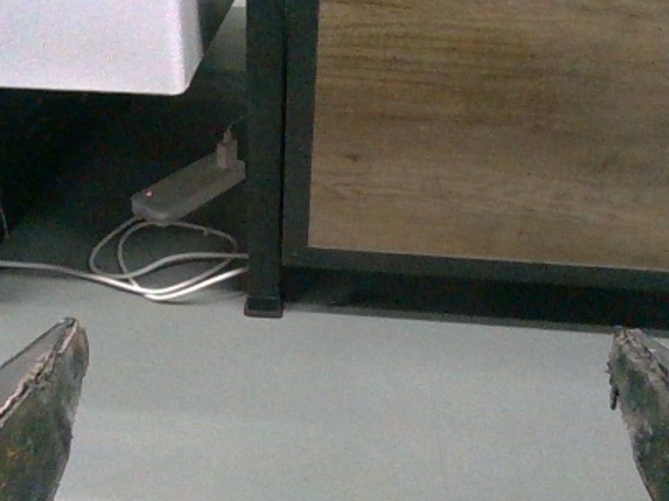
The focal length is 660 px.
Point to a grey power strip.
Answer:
(183, 190)

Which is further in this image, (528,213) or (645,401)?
(528,213)

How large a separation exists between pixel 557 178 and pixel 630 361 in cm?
68.4

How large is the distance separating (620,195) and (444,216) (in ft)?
0.640

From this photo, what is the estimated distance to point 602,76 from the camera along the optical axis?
0.671 m

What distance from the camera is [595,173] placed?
740 mm

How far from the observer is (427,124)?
0.719m

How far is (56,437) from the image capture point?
0.089m

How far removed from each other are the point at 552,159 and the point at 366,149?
203 mm

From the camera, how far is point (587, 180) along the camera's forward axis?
2.443 feet

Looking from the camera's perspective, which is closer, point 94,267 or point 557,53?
point 557,53

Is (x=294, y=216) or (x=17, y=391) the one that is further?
(x=294, y=216)

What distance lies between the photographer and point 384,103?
0.694m

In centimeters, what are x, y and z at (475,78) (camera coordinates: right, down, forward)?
(14.6, -18.0, 68.7)

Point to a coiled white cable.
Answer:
(167, 272)

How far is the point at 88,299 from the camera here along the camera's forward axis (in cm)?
87.9

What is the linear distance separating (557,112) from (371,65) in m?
0.202

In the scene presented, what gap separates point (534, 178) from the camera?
2.444 ft

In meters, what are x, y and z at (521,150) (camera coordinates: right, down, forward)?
(0.202, -0.109, 0.723)
